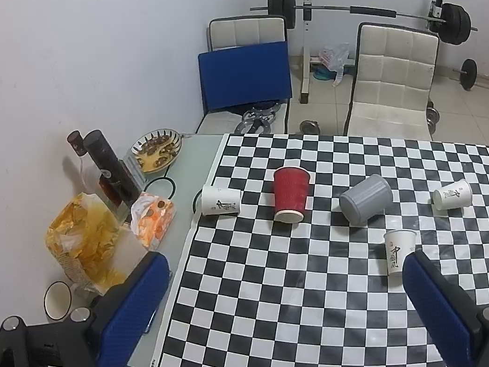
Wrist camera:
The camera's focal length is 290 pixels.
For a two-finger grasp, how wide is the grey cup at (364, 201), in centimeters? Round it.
8 cm
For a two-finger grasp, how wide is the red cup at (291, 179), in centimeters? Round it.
8 cm
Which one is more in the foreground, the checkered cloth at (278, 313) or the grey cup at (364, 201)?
the checkered cloth
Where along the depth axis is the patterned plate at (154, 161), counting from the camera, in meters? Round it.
0.81 m
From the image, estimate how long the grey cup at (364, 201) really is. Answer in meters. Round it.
0.12 m
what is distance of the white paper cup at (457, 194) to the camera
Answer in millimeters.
616 mm
